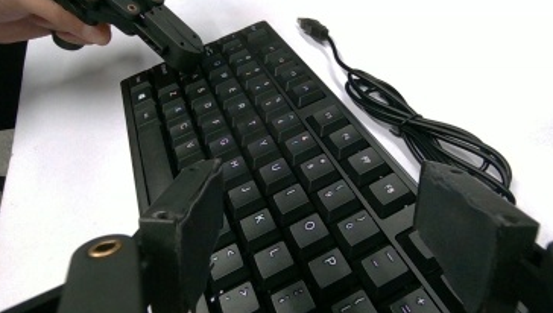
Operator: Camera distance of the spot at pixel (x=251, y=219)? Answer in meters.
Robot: 0.15 m from the camera.
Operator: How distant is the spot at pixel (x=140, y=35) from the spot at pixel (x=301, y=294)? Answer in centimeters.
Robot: About 19 cm, straight-line.
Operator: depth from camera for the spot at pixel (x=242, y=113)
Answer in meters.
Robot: 0.20 m from the camera.
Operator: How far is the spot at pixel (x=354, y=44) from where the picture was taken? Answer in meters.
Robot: Depth: 0.26 m.
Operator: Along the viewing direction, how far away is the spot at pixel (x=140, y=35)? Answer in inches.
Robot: Around 9 in.
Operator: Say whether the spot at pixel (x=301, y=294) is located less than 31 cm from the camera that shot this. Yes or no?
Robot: Yes
